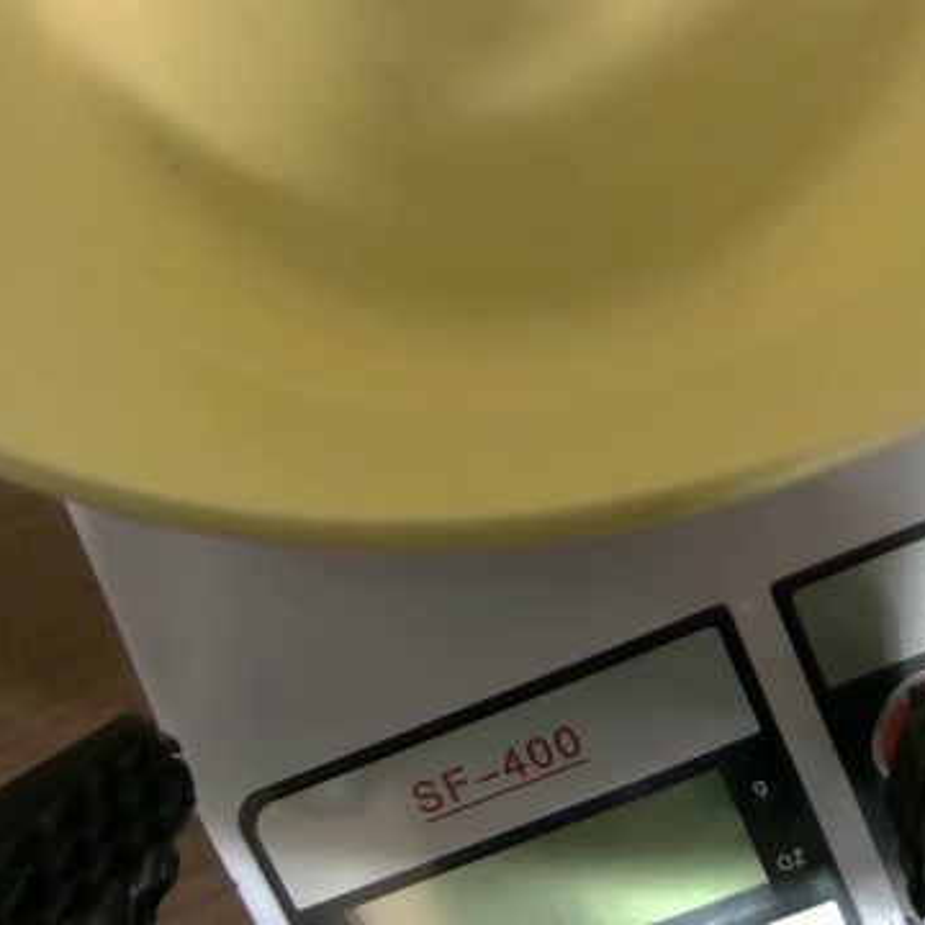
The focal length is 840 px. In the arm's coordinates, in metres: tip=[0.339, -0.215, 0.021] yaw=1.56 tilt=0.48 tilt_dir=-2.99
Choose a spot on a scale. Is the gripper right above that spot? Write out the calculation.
Scale: pixel (556, 733)
Going straight down, the gripper lands at: (535, 742)
Offset right in the picture ~ 0.002 m
Offset up in the picture ~ 0.001 m
Picture right, in the arm's axes = (cos(yaw), sin(yaw)) = (cos(1.56), sin(1.56)) = (0.011, 1.000)
Picture up, in the arm's axes = (-sin(yaw), cos(yaw)) = (-1.000, 0.011)
Move = offset right * picture right + offset up * picture up = 0.002 * (0.011, 1.000) + 0.001 * (-1.000, 0.011) = (-0.001, 0.002) m
Goal = tip + move = (0.339, -0.215) + (-0.001, 0.002) = (0.338, -0.213) m
Distance to move = sqrt((-0.001)**2 + 0.002**2) = 0.002 m
Lined up (within 0.02 m)? 0.002 < 0.02, so yes
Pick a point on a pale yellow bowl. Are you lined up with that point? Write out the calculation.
Pale yellow bowl: pixel (34, 265)
Going straight down, the gripper lands at: (535, 742)
Offset right in the picture ~ -0.032 m
Offset up in the picture ~ 0.047 m
Picture right, in the arm's axes = (cos(yaw), sin(yaw)) = (cos(1.56), sin(1.56)) = (0.011, 1.000)
Picture up, in the arm's axes = (-sin(yaw), cos(yaw)) = (-1.000, 0.011)
Move = offset right * picture right + offset up * picture up = -0.032 * (0.011, 1.000) + 0.047 * (-1.000, 0.011) = (-0.047, -0.031) m
Goal = tip + move = (0.339, -0.215) + (-0.047, -0.031) = (0.292, -0.246) m
Distance to move = sqrt((-0.047)**2 + (-0.031)**2) = 0.056 m
Lined up (within 0.02 m)? 0.056 >= 0.02, so no
